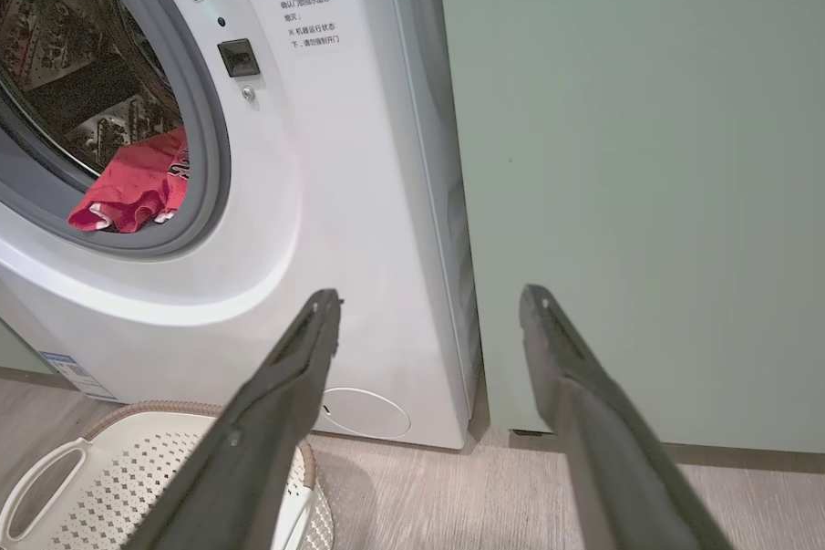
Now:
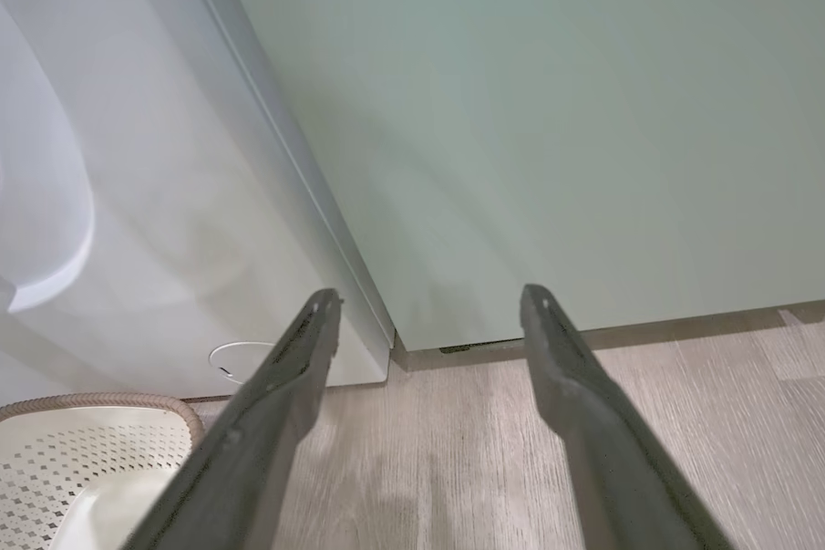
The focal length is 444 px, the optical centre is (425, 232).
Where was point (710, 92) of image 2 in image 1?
[809, 265]
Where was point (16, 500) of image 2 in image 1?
[124, 485]
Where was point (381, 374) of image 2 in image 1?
[460, 442]
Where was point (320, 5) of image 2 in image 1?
[516, 161]
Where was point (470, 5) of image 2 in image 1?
[628, 179]
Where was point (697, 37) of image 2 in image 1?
[803, 225]
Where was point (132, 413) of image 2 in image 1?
hidden
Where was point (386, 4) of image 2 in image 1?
[565, 168]
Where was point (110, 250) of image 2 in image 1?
[284, 294]
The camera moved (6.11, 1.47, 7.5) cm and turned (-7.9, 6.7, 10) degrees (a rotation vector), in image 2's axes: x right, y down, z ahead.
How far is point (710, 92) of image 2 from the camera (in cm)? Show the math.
In image 1: (809, 265)
Lens distortion: too large to triangulate
Estimated depth ≈ 23.6 cm
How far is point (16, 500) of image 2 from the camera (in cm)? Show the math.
In image 1: (124, 485)
Lens distortion: too large to triangulate
Estimated depth ≈ 44.2 cm
